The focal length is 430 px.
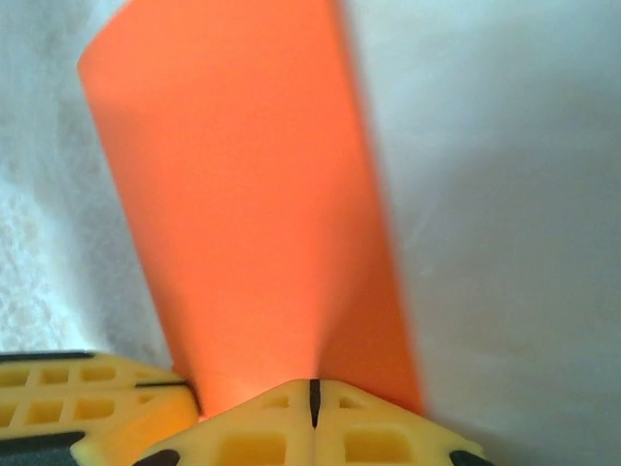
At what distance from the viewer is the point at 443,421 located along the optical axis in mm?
74

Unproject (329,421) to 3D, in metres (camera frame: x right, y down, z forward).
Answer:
(0.003, 0.031, 0.071)

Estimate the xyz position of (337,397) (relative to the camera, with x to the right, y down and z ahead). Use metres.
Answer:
(0.005, 0.031, 0.081)

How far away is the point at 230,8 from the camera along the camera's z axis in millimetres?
85

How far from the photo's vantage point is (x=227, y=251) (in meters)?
0.107

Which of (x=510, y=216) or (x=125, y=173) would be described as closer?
(x=510, y=216)

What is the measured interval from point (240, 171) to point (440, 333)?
54 millimetres

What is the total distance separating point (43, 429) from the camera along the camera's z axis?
10.7cm

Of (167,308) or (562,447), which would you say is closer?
(562,447)

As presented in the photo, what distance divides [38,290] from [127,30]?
0.196 metres

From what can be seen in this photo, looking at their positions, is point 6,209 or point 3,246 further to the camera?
point 3,246

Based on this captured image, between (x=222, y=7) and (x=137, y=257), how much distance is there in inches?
3.47

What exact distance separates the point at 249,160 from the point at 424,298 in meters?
0.047

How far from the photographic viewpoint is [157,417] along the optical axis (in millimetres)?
123

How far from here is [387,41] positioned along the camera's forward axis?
0.065 meters

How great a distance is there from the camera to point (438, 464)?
5.9 centimetres

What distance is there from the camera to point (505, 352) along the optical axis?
0.064 m

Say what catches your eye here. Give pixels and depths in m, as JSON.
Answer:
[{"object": "paper", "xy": [238, 192], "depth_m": 0.098}]
